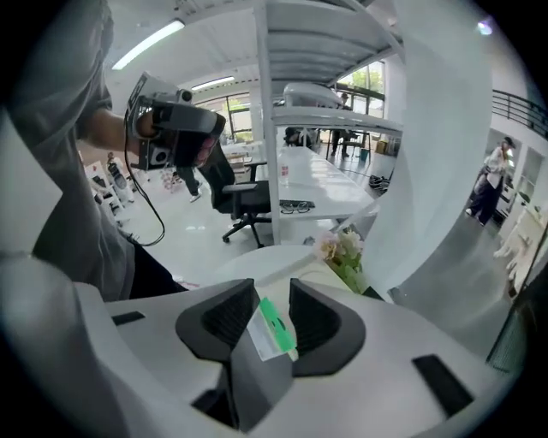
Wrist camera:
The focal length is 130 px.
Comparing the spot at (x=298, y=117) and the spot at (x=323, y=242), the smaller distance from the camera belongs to the spot at (x=323, y=242).
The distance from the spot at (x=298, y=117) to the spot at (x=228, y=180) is 0.960 meters.
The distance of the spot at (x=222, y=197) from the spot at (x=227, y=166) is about 0.362 meters.
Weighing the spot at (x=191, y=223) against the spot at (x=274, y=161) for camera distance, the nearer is the spot at (x=274, y=161).
